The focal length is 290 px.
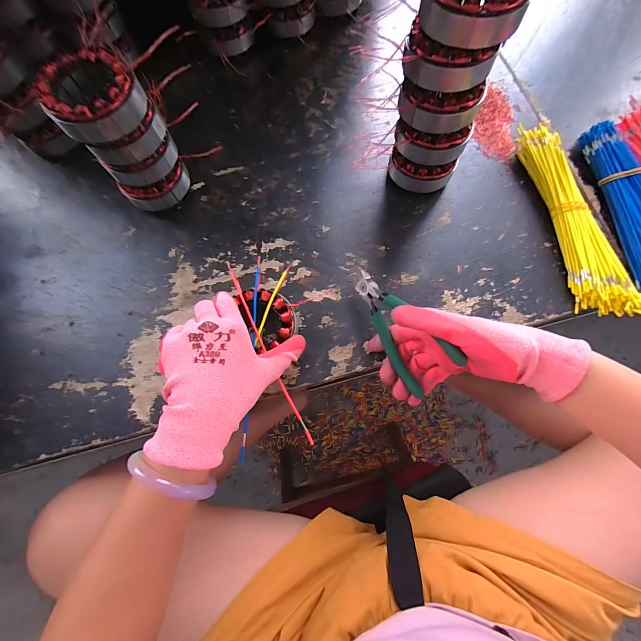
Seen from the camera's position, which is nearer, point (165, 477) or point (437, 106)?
point (165, 477)

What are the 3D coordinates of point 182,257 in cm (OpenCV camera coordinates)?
(-18.5, -8.5, 38.2)

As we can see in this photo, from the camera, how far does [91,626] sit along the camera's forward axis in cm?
20.0

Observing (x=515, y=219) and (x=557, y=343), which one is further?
(x=515, y=219)

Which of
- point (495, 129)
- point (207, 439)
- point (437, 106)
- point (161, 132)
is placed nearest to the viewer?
point (207, 439)

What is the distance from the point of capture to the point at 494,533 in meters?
0.359

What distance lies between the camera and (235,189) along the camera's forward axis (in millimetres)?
412

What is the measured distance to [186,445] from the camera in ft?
0.680

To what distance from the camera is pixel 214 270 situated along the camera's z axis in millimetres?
375

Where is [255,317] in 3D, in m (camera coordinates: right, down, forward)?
(-0.071, -0.004, 0.312)

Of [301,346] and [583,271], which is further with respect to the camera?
[583,271]

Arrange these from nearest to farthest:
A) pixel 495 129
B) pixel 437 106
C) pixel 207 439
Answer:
pixel 207 439 < pixel 437 106 < pixel 495 129

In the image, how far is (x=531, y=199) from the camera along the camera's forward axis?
38.6 centimetres

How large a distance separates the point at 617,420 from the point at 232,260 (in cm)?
41.1

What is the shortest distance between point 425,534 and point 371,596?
0.119m

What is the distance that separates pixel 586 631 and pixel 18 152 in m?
0.959

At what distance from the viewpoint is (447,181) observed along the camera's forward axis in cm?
39.2

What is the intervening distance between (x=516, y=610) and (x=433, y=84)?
21.20 inches

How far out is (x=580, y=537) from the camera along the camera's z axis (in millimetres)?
330

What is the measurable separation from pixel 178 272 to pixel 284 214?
0.163 m

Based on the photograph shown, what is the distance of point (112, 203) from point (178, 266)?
5.90 inches

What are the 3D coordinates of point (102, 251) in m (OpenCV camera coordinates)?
(-0.293, -0.093, 0.383)

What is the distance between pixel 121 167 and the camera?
13.00 inches
